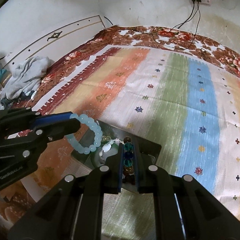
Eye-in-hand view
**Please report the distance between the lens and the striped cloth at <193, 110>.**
About 28.5 centimetres

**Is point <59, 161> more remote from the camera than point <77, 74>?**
No

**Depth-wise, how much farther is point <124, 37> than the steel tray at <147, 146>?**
About 51.7 centimetres

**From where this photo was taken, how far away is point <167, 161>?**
About 22.1 centimetres

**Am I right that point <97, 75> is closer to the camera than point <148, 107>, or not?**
No

